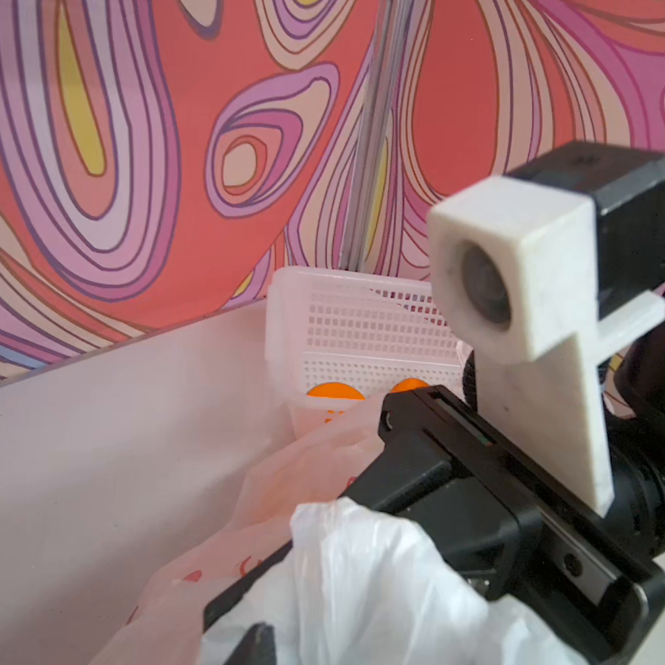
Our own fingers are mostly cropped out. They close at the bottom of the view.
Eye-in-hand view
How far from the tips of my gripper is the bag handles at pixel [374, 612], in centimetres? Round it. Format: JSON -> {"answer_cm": 1}
